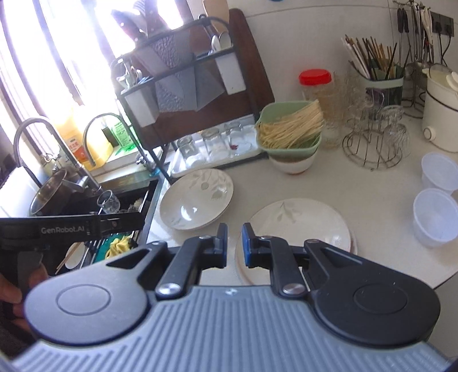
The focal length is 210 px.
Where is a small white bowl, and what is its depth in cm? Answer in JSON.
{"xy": [286, 167], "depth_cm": 43.3}
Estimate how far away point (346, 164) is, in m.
0.447
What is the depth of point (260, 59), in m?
0.485
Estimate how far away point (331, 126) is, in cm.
45.4
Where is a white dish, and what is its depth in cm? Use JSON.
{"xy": [199, 197], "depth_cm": 51.4}
